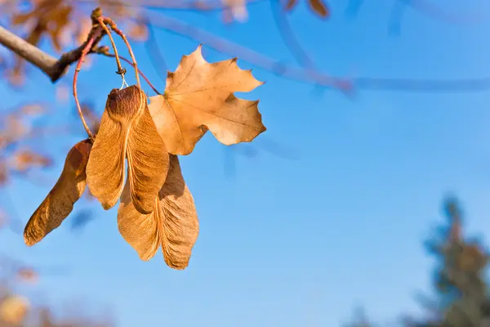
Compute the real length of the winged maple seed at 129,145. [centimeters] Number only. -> 4.0
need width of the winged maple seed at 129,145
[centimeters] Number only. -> 2.5
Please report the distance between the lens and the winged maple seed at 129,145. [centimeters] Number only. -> 25.1
